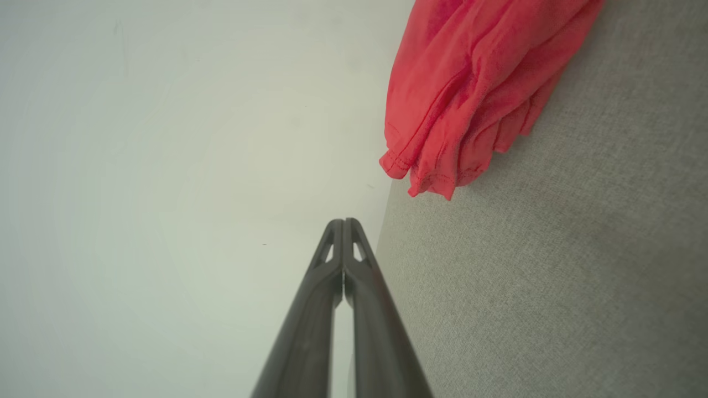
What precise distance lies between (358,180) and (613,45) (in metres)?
0.52

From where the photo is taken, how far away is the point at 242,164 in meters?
0.61

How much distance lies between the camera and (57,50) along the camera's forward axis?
0.49 m

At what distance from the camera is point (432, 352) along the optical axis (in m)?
0.28

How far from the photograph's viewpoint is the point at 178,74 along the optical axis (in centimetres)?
52.7

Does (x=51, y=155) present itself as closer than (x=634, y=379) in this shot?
No

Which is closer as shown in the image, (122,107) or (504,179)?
(504,179)

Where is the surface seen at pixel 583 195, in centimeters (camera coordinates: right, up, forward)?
(13.1, 1.3, 15.1)

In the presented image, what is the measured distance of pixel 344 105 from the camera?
56.9 cm

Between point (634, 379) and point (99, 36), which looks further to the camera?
point (99, 36)

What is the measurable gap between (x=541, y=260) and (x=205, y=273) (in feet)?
2.50

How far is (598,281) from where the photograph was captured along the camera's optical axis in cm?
13.9

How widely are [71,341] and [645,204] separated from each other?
1206 mm

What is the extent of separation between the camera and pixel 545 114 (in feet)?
0.59

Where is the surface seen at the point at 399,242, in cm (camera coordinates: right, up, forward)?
(7.0, -3.6, 41.8)

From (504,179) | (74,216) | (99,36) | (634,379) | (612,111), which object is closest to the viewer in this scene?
(634,379)

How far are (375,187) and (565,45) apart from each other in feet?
1.65

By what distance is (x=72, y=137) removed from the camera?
54.7 centimetres

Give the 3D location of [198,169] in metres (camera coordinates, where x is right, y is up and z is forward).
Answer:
(-0.351, 0.114, 0.607)

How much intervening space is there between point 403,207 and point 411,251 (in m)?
0.09

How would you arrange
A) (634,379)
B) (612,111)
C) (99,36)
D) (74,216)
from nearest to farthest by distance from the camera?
1. (634,379)
2. (612,111)
3. (99,36)
4. (74,216)

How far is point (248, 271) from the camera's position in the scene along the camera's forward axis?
724 millimetres

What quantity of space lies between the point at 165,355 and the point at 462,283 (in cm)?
98.4
